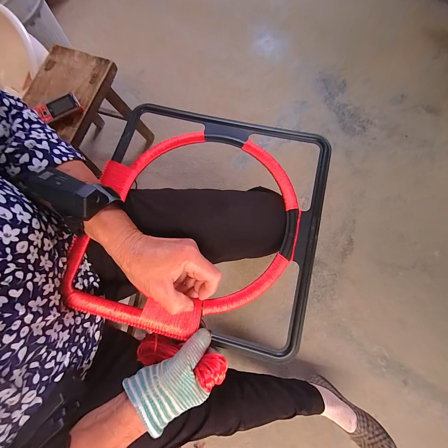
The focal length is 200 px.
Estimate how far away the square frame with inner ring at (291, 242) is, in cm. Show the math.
Edge pixels: (70, 247), (309, 291)
Actual span ≈ 36.0 cm
Span in pixels = √((309 - 70)² + (291 - 247)²) = 243 px
Depth = focal length × actual span / span in pixels = 200 × 36.0 / 243 = 29.6 cm
